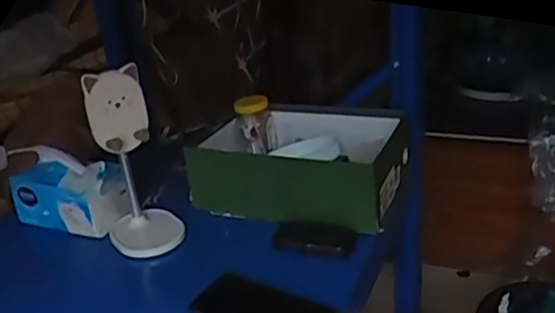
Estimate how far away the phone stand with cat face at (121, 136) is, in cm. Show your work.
Opposite edges: (106, 71), (154, 257)
True span ≈ 27.1 cm
Span in the image = √((154 - 106)² + (257 - 71)²) = 192 px
Focal length ≈ 590 px
Depth = focal length × true span / span in the image = 590 × 27.1 / 192 = 83.3 cm
